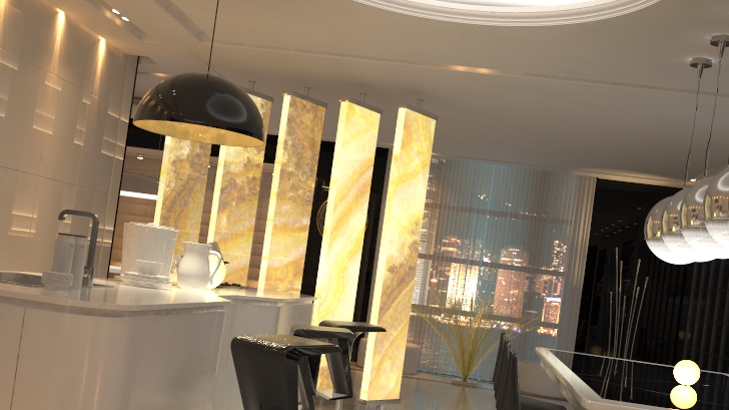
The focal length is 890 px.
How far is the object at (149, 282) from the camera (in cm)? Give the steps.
Opposite edges: (120, 280), (172, 283)
Physical span ~ 25.8 cm
Span in the image = sqrt((172 - 120)**2 + (283 - 280)**2) = 52 px
Depth = focal length * physical span / span in the image = 890 * 25.8 / 52 = 441.6 cm
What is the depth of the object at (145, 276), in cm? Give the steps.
Opposite edges: (122, 274), (170, 278)
Physical span ~ 24.0 cm
Span in the image = sqrt((170 - 122)**2 + (278 - 274)**2) = 48 px
Depth = focal length * physical span / span in the image = 890 * 24.0 / 48 = 445.0 cm
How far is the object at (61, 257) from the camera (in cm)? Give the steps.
Opposite edges: (64, 233), (60, 288)
Physical span ~ 21.0 cm
Span in the image = sqrt((64 - 60)**2 + (288 - 233)**2) = 55 px
Depth = focal length * physical span / span in the image = 890 * 21.0 / 55 = 339.8 cm
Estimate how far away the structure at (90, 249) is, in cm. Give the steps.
Opposite edges: (62, 210), (91, 287)
Physical span ~ 33.3 cm
Span in the image = sqrt((91 - 62)**2 + (287 - 210)**2) = 82 px
Depth = focal length * physical span / span in the image = 890 * 33.3 / 82 = 361.4 cm
